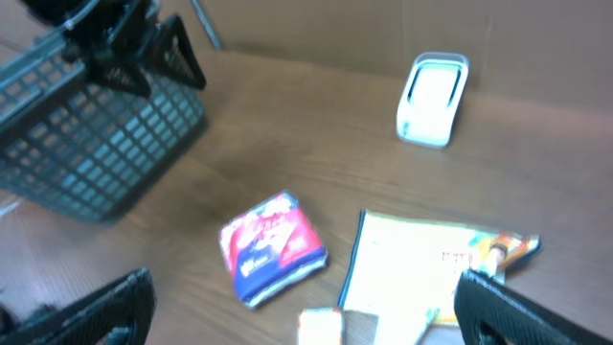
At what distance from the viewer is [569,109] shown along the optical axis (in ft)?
1.63

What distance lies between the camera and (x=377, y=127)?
593mm

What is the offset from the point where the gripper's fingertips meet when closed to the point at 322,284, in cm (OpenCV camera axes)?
(2.6, 12.5, 34.5)

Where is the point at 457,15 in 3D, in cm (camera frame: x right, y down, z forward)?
(25.5, -25.8, 51.2)

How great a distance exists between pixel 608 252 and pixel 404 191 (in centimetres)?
24.6

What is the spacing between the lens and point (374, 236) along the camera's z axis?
16.72 inches

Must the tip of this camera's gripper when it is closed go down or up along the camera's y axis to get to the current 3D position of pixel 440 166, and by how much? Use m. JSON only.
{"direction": "up", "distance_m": 0.043}

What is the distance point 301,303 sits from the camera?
0.43 m

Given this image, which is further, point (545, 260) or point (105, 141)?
point (105, 141)

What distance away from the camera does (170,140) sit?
0.66 meters

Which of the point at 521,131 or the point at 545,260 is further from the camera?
the point at 521,131

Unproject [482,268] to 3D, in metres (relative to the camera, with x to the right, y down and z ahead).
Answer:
(0.199, 0.109, 0.343)

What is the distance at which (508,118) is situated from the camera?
52.0cm

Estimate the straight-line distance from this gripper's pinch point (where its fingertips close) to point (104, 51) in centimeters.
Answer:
31.5

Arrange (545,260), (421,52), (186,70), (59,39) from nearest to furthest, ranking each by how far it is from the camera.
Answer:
1. (186,70)
2. (545,260)
3. (421,52)
4. (59,39)

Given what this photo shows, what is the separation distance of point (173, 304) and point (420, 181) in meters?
0.44

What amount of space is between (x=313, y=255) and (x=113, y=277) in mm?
391

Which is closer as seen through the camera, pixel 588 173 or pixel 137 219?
pixel 588 173

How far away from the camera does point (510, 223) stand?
16.35 inches

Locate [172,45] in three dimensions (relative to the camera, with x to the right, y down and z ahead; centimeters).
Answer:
(-13.2, -12.7, 31.2)

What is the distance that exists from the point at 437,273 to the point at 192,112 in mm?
569

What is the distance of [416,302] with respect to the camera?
348 millimetres

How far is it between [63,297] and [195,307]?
0.29 meters

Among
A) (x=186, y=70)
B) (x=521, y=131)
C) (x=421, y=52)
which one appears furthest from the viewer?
(x=421, y=52)

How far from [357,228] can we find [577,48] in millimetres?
412

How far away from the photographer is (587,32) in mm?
427

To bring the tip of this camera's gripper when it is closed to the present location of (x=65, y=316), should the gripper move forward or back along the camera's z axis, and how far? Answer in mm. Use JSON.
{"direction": "back", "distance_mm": 31}
